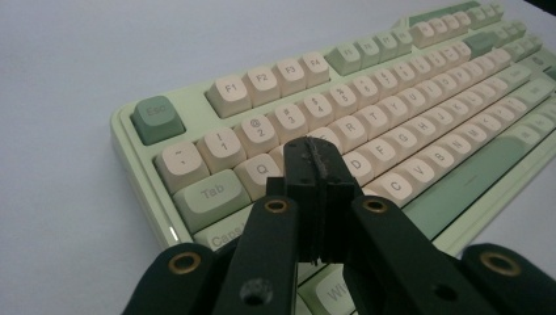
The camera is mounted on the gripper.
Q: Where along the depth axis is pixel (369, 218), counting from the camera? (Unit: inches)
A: 2.7 in
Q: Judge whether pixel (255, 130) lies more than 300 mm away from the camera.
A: No
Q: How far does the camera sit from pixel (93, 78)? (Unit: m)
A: 0.181 m
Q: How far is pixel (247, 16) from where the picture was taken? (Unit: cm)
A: 25.8 cm
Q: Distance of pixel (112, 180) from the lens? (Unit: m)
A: 0.144 m
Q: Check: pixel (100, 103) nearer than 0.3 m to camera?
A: Yes
